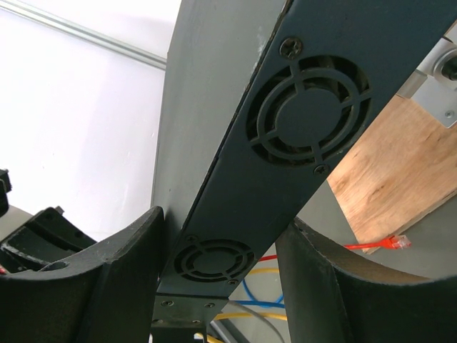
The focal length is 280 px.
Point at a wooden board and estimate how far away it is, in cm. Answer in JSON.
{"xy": [397, 174], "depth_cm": 35.6}
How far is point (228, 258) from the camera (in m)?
0.127
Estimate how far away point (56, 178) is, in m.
0.824
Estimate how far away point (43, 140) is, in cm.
81.2
